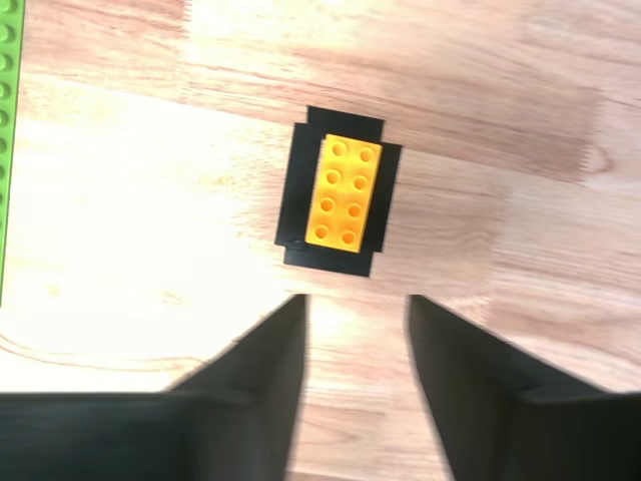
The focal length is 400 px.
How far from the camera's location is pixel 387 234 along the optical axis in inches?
10.35

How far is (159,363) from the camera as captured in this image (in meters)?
0.269

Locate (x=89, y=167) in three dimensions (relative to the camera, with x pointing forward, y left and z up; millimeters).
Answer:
(247, 150, 46)

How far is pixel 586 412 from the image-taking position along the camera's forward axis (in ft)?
0.147

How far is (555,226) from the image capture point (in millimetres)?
268

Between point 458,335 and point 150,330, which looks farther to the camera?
point 150,330

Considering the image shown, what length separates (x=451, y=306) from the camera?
0.895ft

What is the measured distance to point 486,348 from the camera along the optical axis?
0.239ft

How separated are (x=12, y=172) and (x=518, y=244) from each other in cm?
33.1

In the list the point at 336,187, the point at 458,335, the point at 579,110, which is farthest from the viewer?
the point at 579,110

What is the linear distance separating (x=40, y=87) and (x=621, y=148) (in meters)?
0.374

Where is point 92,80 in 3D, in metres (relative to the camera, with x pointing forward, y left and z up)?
(0.240, 0.144, 0.098)

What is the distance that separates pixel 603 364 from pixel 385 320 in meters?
0.166

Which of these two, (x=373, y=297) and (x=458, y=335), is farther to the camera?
(x=373, y=297)

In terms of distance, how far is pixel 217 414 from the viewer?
40 millimetres

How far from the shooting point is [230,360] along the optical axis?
68mm

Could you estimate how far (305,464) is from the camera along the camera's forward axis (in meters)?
0.286

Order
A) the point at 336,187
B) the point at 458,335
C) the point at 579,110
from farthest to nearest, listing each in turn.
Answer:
the point at 579,110, the point at 336,187, the point at 458,335

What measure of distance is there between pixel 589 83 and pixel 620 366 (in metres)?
0.201

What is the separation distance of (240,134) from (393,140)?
9.7 centimetres

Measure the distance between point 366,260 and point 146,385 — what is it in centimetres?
17.4

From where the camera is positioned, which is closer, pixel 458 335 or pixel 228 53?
pixel 458 335

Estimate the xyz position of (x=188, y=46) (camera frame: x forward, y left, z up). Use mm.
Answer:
(240, 84, 118)
